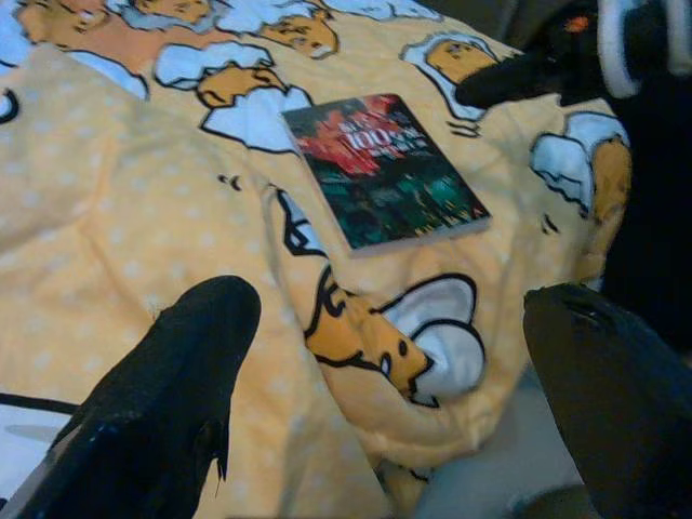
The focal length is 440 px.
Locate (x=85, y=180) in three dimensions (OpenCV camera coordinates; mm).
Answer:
(-192, -59, 316)

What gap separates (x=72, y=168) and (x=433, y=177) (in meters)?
0.308

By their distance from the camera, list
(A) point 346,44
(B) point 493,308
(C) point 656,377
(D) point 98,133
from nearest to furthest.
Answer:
1. (C) point 656,377
2. (D) point 98,133
3. (B) point 493,308
4. (A) point 346,44

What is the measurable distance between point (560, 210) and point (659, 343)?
483mm

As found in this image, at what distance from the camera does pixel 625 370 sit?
7.0 cm

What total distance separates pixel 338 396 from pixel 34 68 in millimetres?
356

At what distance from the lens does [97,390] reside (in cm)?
6.5

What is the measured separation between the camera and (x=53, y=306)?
0.952 ft

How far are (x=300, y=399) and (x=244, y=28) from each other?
1.716 feet

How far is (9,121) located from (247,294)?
0.335 meters

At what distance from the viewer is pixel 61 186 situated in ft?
1.022

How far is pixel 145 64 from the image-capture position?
503 millimetres

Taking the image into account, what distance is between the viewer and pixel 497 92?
0.327m

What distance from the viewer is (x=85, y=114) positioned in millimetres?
345

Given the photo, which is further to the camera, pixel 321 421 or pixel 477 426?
pixel 477 426

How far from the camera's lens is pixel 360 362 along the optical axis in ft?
1.013

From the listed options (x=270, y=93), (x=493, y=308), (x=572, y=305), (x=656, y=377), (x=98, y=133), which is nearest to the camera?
(x=656, y=377)

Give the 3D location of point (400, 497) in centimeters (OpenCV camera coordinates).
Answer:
(5.6, 27.2, 51.0)

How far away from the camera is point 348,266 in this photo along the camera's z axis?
362mm

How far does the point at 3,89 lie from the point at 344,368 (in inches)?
13.06

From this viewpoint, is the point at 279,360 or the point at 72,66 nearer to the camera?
the point at 279,360

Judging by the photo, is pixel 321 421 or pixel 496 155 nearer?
pixel 321 421

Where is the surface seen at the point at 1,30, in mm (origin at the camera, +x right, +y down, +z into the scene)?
(-392, -259, 493)
